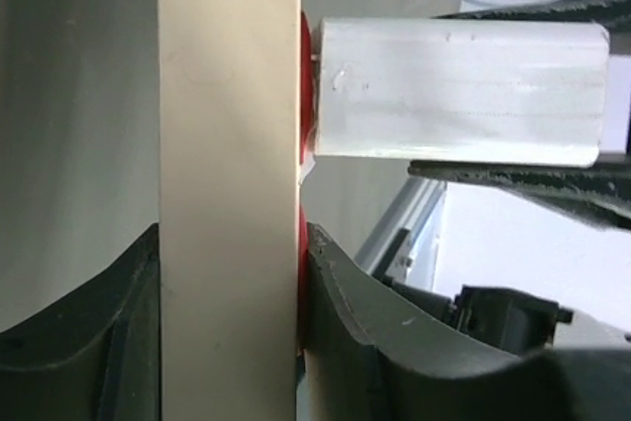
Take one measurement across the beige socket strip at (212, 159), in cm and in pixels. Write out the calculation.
Real size: about 2.7 cm
Endpoints: (160, 159), (297, 159)
Size in the image = 297 - 160 = 137 px
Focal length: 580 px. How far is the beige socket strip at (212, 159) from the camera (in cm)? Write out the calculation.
Distance from the camera = focal length * real size / size in the image = 580 * 2.7 / 137 = 11.4 cm
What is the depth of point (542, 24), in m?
0.117
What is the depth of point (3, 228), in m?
0.148
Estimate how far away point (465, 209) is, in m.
0.792
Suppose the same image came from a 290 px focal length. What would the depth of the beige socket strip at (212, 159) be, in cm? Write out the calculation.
Distance from the camera = focal length * real size / size in the image = 290 * 2.7 / 137 = 5.7 cm
